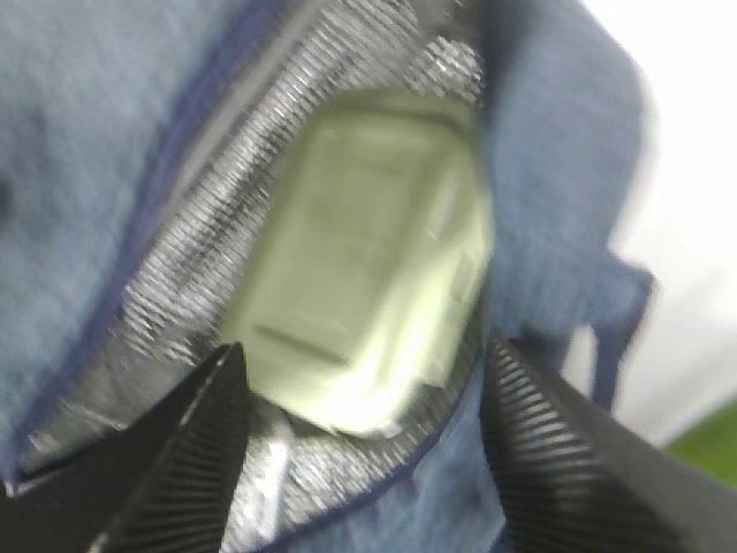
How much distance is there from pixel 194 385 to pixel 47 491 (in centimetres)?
2.9

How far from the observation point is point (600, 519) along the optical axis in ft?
0.222

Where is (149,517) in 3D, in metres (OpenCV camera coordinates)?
(-0.026, 0.031, 0.067)

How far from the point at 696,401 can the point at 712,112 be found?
121 mm

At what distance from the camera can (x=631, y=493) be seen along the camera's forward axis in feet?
0.220

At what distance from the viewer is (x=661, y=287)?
0.232m

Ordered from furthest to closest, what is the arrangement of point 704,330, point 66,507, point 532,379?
1. point 704,330
2. point 532,379
3. point 66,507

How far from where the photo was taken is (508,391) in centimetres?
10.2

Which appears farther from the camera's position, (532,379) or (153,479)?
(532,379)

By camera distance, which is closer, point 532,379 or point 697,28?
point 532,379

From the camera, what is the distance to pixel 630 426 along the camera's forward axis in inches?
8.85

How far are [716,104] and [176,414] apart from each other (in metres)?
0.250

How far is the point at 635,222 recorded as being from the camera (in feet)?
0.802

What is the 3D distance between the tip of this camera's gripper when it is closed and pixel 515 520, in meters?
0.040

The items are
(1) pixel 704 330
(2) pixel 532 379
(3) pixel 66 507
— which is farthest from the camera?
(1) pixel 704 330

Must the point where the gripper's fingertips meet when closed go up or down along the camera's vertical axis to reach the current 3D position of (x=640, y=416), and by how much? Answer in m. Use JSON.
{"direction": "down", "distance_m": 0.038}

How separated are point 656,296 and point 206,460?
0.201 meters

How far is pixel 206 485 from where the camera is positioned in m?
0.091

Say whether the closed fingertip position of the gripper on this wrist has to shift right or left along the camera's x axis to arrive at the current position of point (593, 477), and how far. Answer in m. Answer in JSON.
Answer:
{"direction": "right", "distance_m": 0.029}

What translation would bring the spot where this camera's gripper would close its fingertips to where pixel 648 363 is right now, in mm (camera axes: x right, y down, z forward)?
(112, 18, 106)

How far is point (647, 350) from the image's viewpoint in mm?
228

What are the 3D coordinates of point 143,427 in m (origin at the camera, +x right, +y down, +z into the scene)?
(-0.034, 0.025, 0.084)

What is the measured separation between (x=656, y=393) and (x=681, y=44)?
152 mm

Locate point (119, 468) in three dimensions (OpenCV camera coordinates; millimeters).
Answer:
(-32, 27, 73)

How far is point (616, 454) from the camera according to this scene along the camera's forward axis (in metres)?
0.076

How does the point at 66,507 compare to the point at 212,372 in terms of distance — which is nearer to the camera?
the point at 66,507
